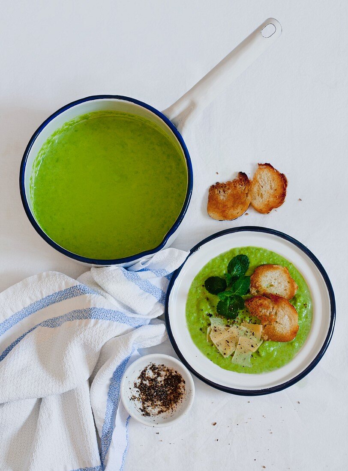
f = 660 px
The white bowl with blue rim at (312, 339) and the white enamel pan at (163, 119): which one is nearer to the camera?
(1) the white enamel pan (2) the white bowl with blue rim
1
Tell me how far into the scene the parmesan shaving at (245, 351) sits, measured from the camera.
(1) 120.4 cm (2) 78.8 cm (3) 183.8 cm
2
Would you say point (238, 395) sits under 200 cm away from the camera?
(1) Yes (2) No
1
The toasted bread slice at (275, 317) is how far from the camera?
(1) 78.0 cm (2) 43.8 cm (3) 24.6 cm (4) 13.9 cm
1
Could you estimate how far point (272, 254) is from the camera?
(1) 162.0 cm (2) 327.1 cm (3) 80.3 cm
3
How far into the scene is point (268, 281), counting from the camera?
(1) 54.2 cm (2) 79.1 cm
2
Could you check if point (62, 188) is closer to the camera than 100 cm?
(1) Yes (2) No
1
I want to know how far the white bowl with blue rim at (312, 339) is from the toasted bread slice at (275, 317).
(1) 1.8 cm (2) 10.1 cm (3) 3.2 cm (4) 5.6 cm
4
